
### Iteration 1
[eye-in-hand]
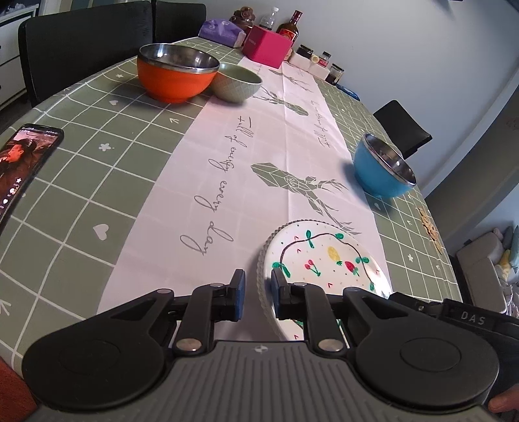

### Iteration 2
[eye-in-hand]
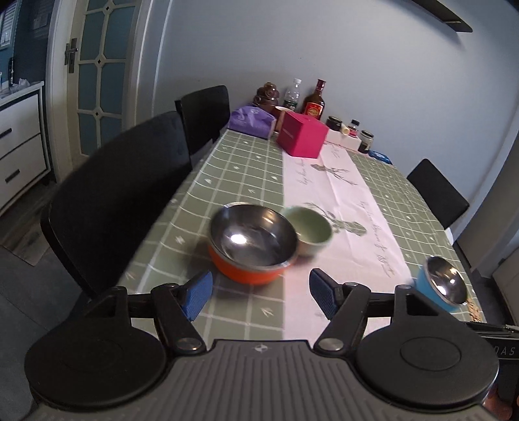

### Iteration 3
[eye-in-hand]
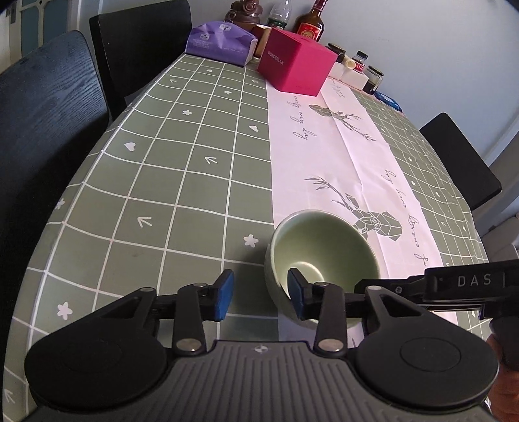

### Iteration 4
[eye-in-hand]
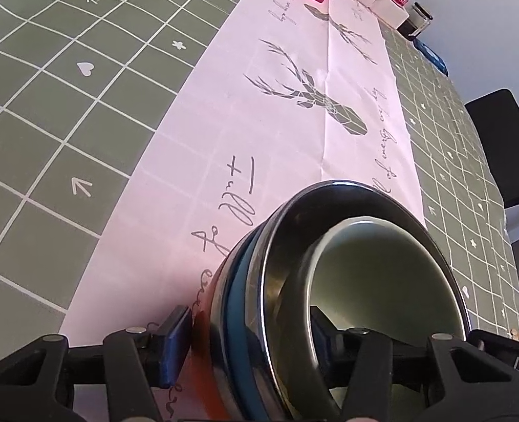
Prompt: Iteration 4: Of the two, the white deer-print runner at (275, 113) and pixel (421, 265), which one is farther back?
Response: the white deer-print runner at (275, 113)

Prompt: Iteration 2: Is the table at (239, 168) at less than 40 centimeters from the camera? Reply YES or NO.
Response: NO

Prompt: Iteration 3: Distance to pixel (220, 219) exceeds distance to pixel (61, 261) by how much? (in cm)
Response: Close to 8.0 centimeters.

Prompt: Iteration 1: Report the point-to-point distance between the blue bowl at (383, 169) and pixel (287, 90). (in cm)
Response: The distance is about 38.0 centimeters.

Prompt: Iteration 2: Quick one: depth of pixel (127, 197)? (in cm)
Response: I'd estimate 36.2 centimeters.

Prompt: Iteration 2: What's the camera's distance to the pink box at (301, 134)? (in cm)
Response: Its depth is about 71.9 centimeters.

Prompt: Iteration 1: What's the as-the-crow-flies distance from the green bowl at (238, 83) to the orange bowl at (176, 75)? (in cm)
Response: 11.4 centimeters or so.

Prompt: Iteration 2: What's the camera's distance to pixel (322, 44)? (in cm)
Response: I'd estimate 84.3 centimeters.

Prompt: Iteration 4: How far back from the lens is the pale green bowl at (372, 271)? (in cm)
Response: I'd estimate 17.6 centimeters.

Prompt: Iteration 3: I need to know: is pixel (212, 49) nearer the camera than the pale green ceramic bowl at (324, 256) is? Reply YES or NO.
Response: NO

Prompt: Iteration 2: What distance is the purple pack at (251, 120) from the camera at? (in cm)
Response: Close to 79.2 centimeters.

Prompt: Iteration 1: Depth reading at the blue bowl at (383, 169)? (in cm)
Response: Estimated at 33.8 centimeters.

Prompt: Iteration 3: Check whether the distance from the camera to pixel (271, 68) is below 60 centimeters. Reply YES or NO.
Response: YES

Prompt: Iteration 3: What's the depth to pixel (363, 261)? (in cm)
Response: Its depth is about 19.0 centimeters.

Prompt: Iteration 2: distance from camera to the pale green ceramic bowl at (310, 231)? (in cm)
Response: The pale green ceramic bowl at (310, 231) sits about 44.3 centimeters away.

